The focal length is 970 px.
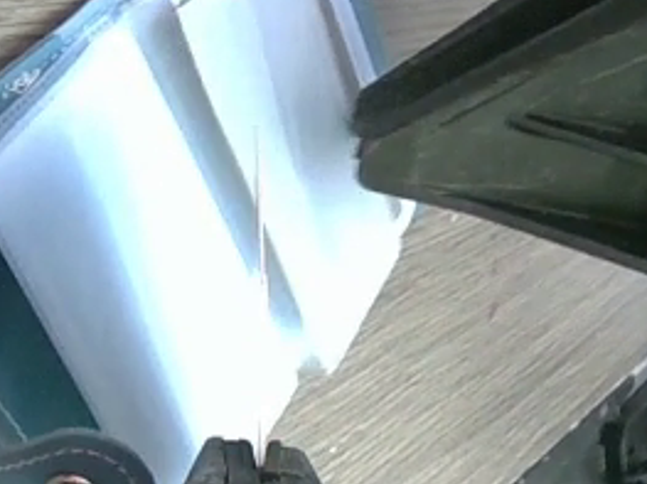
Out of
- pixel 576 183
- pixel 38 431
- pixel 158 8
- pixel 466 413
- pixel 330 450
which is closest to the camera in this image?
pixel 38 431

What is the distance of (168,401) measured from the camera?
0.20m

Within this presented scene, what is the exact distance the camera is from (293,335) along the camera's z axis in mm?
233

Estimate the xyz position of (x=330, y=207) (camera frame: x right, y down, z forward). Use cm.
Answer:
(0.2, -0.8, 24.3)

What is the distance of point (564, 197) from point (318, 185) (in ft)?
0.19

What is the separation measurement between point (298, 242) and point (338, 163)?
0.088 feet

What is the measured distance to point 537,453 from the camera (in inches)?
14.56

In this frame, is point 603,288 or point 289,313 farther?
point 603,288

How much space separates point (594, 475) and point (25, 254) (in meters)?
0.32

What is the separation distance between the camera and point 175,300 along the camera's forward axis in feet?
0.65

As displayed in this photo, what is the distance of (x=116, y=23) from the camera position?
0.19 meters

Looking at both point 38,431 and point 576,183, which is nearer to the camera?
point 38,431

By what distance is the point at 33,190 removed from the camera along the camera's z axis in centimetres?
17.2

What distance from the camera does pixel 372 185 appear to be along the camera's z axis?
0.734 feet

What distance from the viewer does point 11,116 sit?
6.80 inches

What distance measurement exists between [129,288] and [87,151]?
0.090 ft

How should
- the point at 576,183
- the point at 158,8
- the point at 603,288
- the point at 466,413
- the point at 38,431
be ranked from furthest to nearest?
the point at 603,288
the point at 466,413
the point at 576,183
the point at 158,8
the point at 38,431

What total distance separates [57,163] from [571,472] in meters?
0.29

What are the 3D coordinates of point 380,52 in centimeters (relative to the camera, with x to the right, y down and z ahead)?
(1.6, -5.2, 28.1)

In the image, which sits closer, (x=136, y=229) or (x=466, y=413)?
(x=136, y=229)

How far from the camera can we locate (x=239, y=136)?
0.22m

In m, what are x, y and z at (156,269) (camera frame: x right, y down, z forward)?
(-0.034, 0.006, 0.195)

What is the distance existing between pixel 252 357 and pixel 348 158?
60 millimetres
